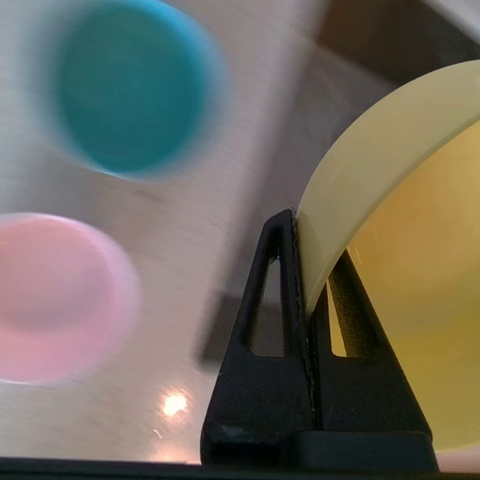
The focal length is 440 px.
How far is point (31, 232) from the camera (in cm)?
29.9
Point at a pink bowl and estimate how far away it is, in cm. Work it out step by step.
Pixel: (39, 292)
Opposite edges: (21, 382), (55, 216)
Span in pixels = √((55 - 21)² + (382 - 216)²) = 169 px
Physical span ≈ 11.8 cm
Depth = focal length · physical span / span in pixels = 440 · 11.8 / 169 = 30.7 cm
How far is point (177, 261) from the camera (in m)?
0.37
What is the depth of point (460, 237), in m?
0.16
